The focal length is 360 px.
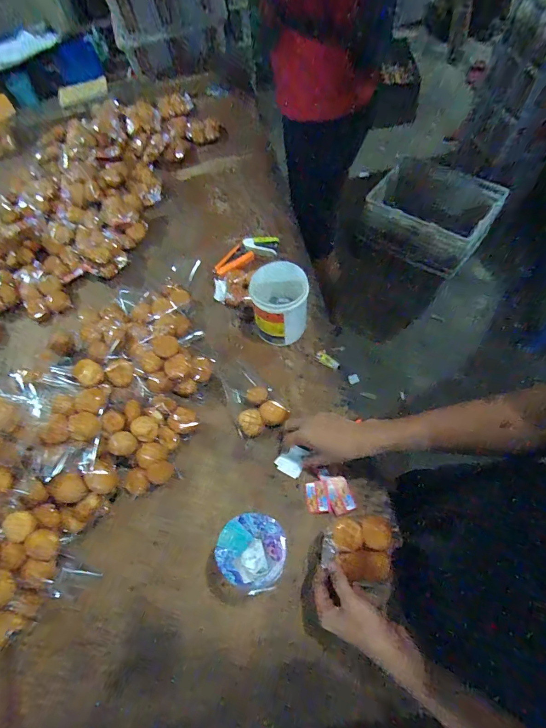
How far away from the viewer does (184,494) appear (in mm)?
623

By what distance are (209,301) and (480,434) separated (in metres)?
0.612

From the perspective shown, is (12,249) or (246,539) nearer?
(246,539)

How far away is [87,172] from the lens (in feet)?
3.248

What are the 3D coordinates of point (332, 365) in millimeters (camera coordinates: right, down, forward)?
(117, 7, 746)

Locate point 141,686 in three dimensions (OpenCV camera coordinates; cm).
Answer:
(-19.5, 48.0, 47.6)

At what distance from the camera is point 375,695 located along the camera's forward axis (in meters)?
0.475

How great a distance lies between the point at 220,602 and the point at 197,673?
0.098 meters

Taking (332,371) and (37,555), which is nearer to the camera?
(37,555)

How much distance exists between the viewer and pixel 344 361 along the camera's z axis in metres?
0.752

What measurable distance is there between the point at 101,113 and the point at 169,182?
0.355 metres

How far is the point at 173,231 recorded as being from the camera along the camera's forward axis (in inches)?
38.52

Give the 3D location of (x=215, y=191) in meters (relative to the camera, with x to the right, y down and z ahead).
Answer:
(-0.163, -0.465, 1.040)

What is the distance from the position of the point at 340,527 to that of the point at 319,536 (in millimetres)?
97

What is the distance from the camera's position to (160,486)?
0.621 meters

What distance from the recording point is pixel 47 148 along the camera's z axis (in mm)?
1189

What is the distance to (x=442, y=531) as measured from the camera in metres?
0.479

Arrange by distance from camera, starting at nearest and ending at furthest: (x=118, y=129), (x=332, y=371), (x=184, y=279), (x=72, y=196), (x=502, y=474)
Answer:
(x=502, y=474) < (x=332, y=371) < (x=184, y=279) < (x=72, y=196) < (x=118, y=129)

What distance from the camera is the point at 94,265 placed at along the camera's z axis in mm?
895

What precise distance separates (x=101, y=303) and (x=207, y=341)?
0.328 metres

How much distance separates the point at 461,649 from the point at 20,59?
190.9 cm

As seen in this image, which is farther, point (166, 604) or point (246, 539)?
point (166, 604)

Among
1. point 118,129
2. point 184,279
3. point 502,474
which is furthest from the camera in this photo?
point 118,129
